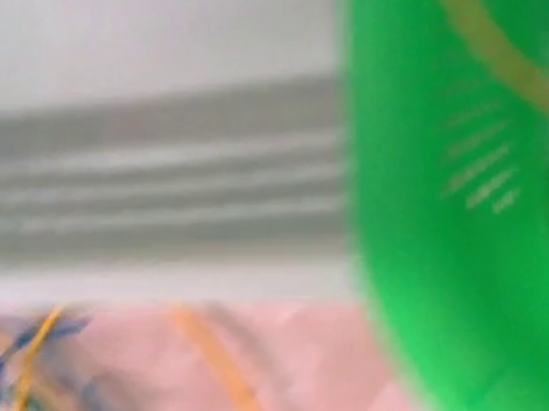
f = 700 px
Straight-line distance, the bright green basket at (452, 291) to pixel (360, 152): 3 cm.
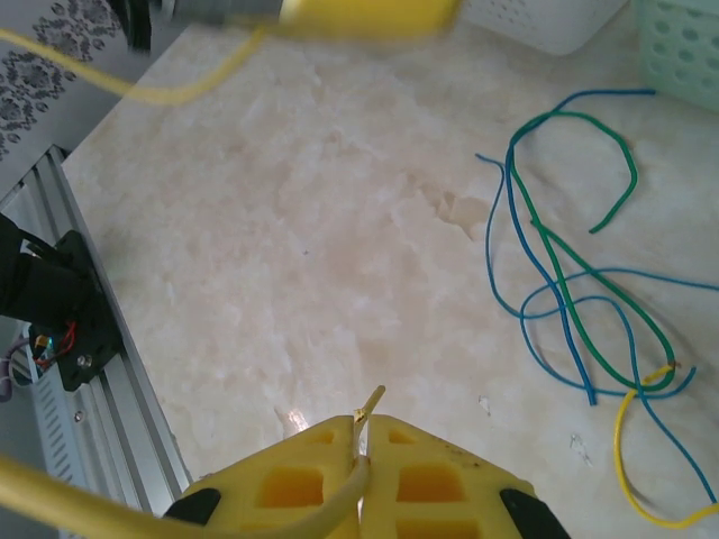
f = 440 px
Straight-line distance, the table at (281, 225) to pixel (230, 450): 18 cm.
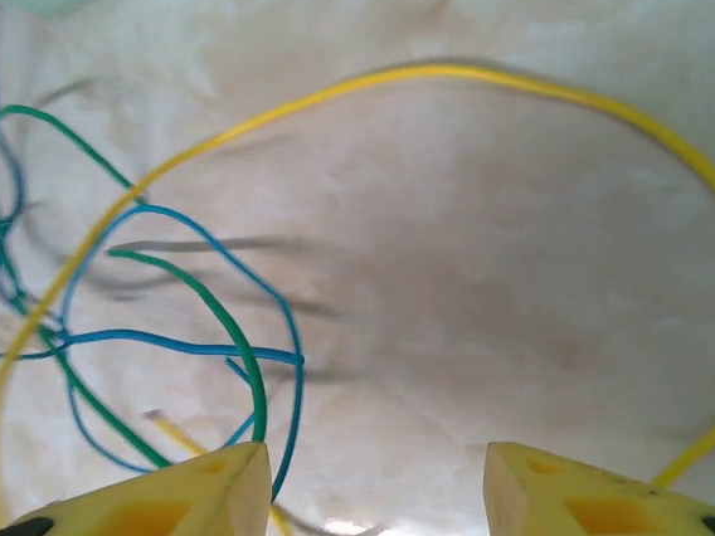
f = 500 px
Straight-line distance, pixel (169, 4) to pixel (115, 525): 18 cm.
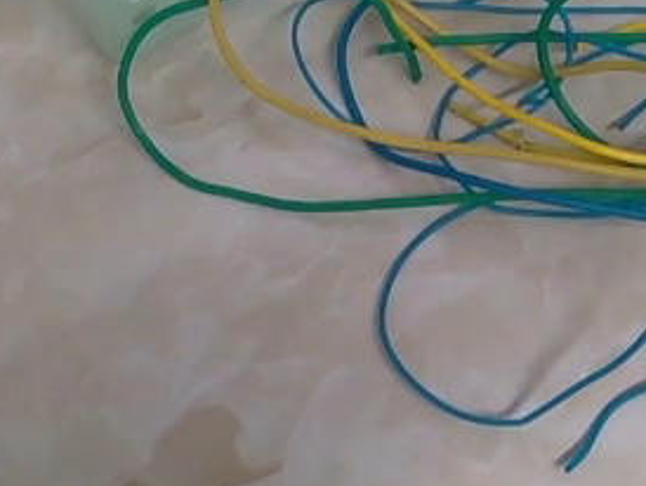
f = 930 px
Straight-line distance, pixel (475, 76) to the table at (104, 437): 16 cm.
